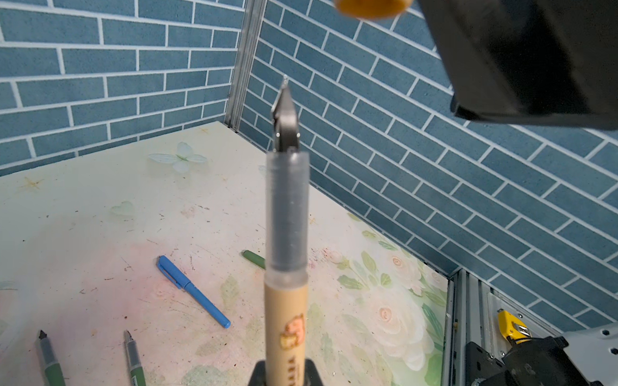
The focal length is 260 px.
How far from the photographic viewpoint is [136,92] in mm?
486

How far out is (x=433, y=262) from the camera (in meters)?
0.68

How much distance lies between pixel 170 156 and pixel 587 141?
0.75 meters

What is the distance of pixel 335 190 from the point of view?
0.73m

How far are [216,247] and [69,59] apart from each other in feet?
1.11

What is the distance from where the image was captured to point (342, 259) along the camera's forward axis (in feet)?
1.70

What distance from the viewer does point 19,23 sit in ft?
1.02

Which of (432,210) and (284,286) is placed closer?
(284,286)

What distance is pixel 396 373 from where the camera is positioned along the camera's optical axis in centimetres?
38.5

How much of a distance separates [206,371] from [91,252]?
21.9cm

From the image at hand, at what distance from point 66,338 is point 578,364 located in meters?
0.57

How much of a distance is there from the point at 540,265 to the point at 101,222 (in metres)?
0.82

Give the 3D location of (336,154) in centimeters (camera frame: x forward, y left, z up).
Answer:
(69.7, -6.4, 8.7)

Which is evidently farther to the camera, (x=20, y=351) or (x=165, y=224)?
(x=165, y=224)

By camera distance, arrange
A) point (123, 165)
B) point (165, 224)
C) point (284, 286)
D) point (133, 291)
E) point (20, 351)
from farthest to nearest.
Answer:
point (123, 165) → point (165, 224) → point (133, 291) → point (20, 351) → point (284, 286)

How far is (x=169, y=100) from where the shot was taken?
558 millimetres

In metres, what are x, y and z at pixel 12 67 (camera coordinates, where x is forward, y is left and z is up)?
(0.321, 0.386, 0.153)

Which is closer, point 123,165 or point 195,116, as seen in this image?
point 123,165

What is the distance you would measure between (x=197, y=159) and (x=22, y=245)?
319 millimetres

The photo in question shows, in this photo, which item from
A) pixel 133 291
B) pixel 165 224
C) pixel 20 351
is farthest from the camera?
pixel 165 224

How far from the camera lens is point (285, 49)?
0.66m

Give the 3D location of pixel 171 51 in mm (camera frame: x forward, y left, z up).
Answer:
(511, 269, 256)

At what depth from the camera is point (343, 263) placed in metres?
0.51
